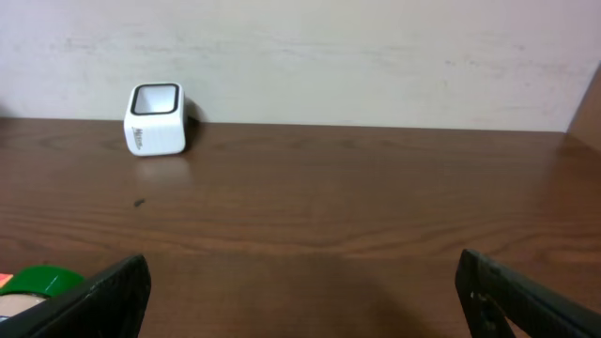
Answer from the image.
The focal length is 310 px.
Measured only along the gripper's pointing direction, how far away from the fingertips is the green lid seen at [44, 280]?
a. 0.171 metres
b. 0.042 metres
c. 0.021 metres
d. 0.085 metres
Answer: d. 0.085 metres
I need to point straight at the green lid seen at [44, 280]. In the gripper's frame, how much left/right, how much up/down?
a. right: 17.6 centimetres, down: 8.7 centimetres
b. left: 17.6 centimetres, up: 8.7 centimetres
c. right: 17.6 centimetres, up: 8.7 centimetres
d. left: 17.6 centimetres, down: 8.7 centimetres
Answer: d. left: 17.6 centimetres, down: 8.7 centimetres
